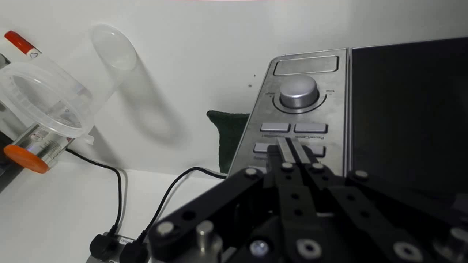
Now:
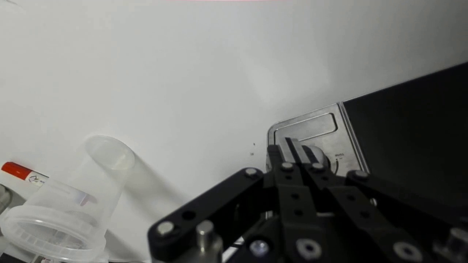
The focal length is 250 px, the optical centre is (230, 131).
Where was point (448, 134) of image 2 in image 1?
[436, 92]
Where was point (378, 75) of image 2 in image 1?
[396, 30]
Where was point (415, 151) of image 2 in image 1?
[400, 100]
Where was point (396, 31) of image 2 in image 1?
out of view
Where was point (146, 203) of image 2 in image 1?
[138, 112]
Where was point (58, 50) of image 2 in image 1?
out of view
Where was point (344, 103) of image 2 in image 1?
[353, 50]
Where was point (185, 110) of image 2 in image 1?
[197, 19]
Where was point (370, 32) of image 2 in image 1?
out of view
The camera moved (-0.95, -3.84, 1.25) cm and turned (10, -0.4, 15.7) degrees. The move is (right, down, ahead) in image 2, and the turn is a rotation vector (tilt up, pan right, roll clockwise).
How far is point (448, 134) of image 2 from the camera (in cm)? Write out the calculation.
In image 1: (436, 92)
Lens distortion: small
Without the rotation = (436, 92) rotated by (-10, 0.4, -15.7) degrees = (421, 82)
Disparity in y = 82 - 134 = -52 px
Pixels from centre = 82 - 131 = -49 px
Depth = (focal length * move down - pixels from centre * move ahead) / disparity = (250 * (-3.84) - (-49) * 1.25) / (-52) = (-960 - (-61.25)) / (-52) = -898.75 / (-52) = 17.3 cm
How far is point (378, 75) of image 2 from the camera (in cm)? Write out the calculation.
In image 1: (396, 30)
Lens distortion: small
Without the rotation = (396, 30) rotated by (-10, 0.4, -15.7) degrees = (362, 39)
Disparity in y = 39 - 75 = -36 px
Pixels from centre = 39 - 131 = -92 px
Depth = (focal length * move down - pixels from centre * move ahead) / disparity = (250 * (-3.84) - (-92) * 1.25) / (-36) = (-960 - (-115)) / (-36) = -845 / (-36) = 23.5 cm
